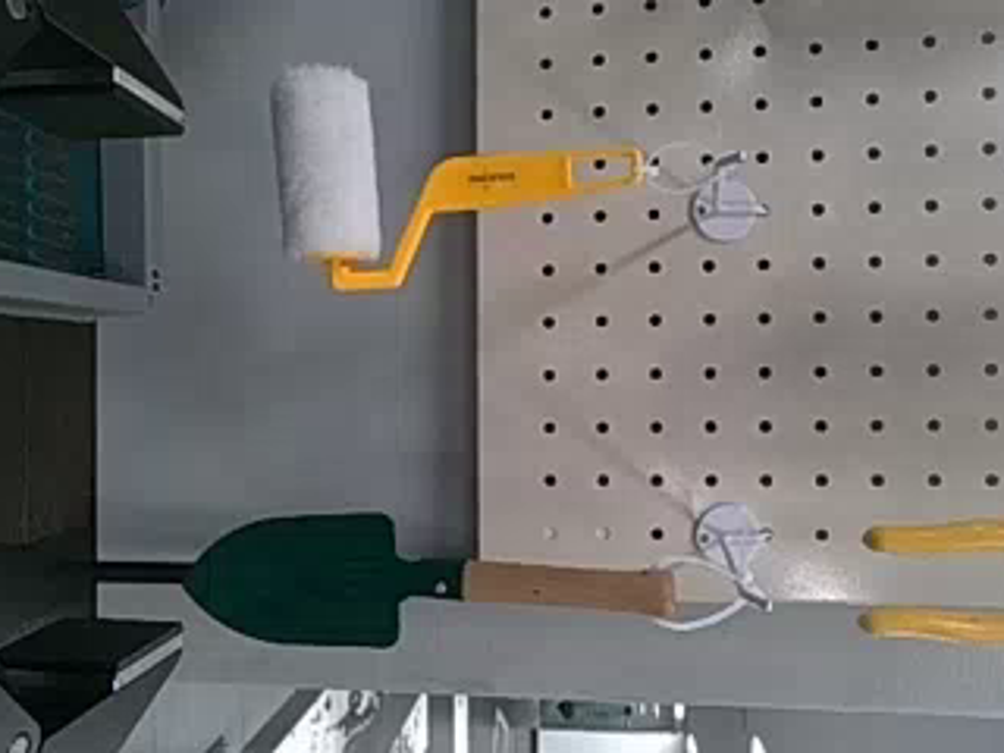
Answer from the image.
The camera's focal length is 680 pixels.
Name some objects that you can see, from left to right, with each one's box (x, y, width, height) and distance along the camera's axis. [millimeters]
green garden trowel: [97, 515, 578, 131], 295 mm
yellow paint roller: [273, 66, 370, 226], 276 mm

